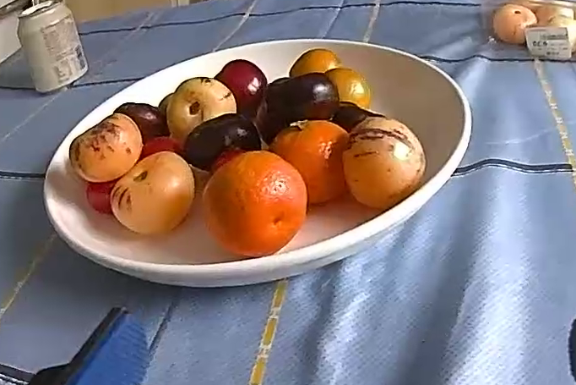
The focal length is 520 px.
gripper aperture needed for the small orange fruit seen at (253,201) (centimeters)? Reply in plain English.
A grasp on the small orange fruit seen at (253,201) requires a jaw opening of about 4.5 centimetres.

The small orange fruit seen at (253,201) and the apple seen at (239,75): which is further from the camera? Reply in plain English.
From the camera's viewpoint, the farther of the small orange fruit seen at (253,201) and the apple seen at (239,75) is the apple.

how far the small red fruit seen at (99,194) from the apple seen at (239,75)
Answer in centimeters. Reply in plain English.
The estimated distance from the apple seen at (239,75) to the small red fruit seen at (99,194) is 12.8 centimetres.

Which one is less deep in the scene, the small red fruit seen at (99,194) or the white bowl? Reply in plain English.
Comparing the small red fruit seen at (99,194) and the white bowl, the smaller distance from the camera belongs to the small red fruit.

